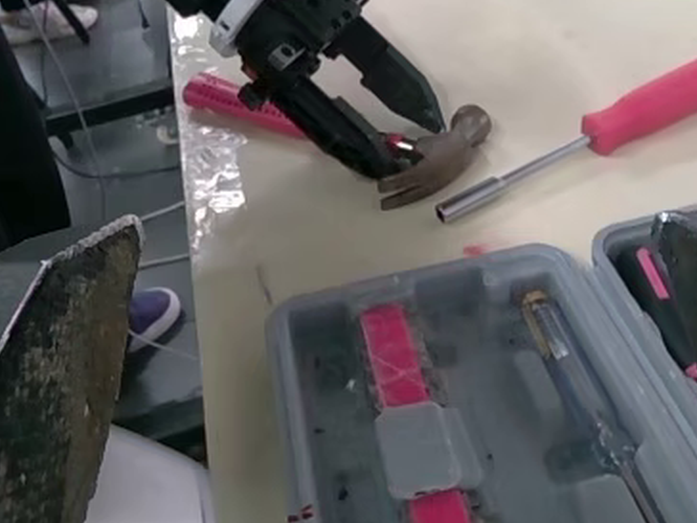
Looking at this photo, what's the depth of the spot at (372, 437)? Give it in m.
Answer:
0.254 m
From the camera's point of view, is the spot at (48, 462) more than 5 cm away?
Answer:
yes
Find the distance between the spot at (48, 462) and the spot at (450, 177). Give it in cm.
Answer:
30.1 cm
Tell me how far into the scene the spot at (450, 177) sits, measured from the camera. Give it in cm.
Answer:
35.6 cm
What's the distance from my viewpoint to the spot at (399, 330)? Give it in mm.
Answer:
277 mm
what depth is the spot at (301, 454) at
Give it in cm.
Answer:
24.5 cm
